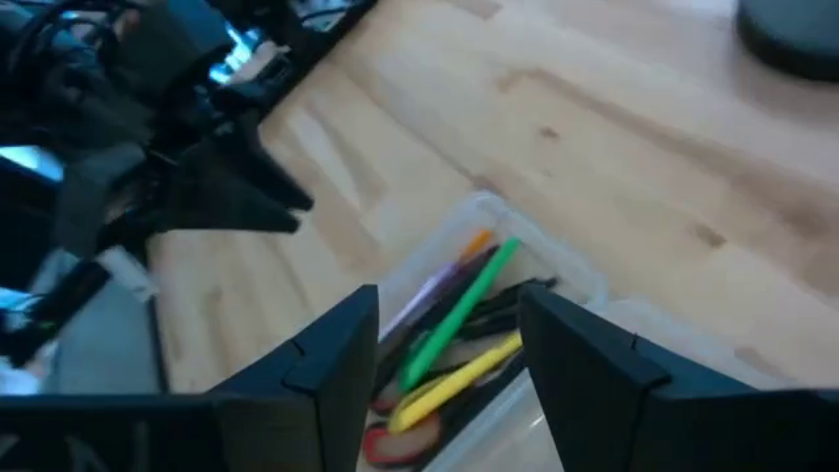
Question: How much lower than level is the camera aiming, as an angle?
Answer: 50 deg

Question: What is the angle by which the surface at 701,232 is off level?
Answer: 0 deg

